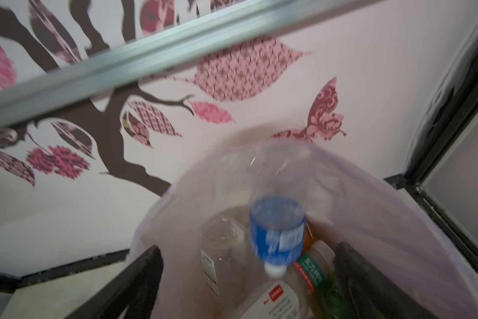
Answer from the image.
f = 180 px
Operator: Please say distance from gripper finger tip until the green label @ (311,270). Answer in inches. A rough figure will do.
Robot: 8
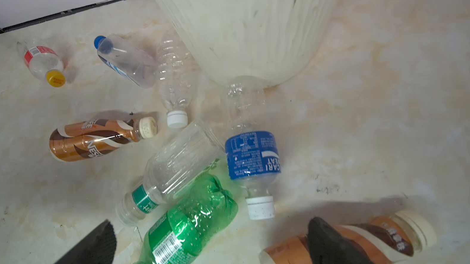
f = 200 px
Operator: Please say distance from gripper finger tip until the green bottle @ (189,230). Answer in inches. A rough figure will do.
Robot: 6
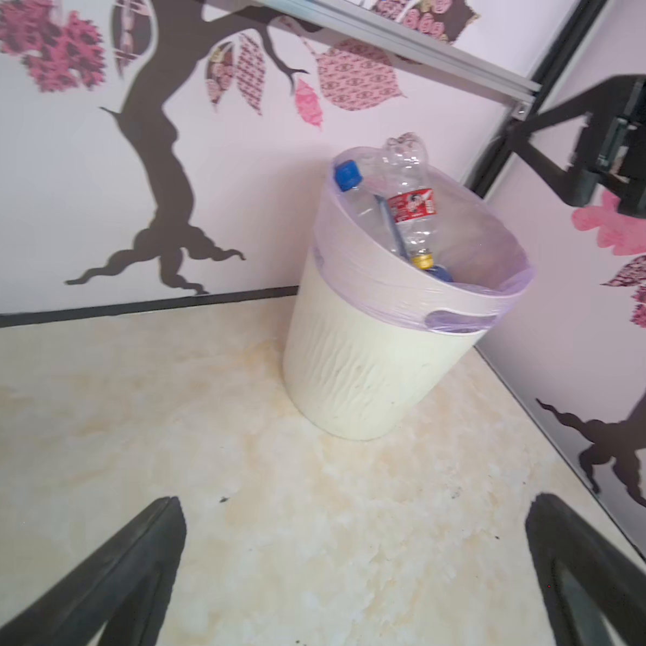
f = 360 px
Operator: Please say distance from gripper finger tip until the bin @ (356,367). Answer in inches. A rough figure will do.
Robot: 14
